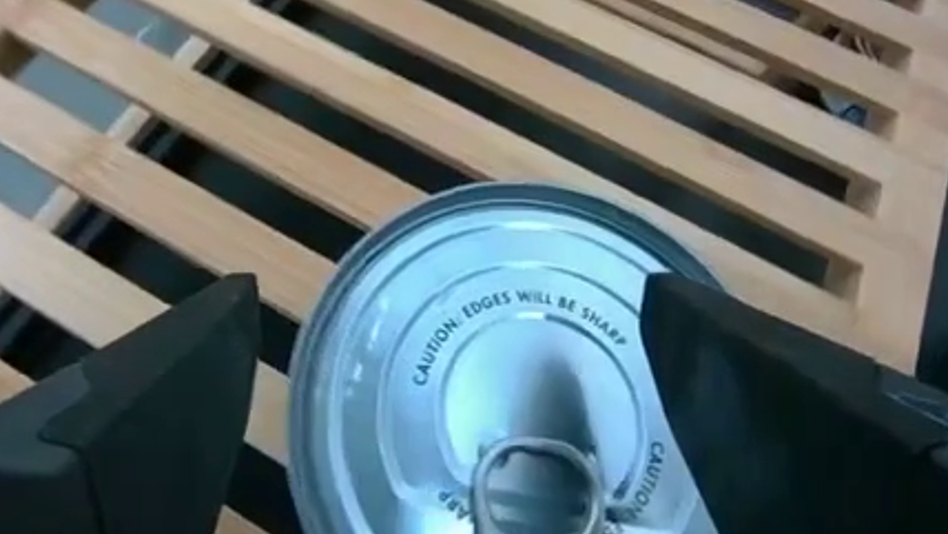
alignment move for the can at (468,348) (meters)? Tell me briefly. 0.003 m right and 0.014 m down in the gripper's frame.
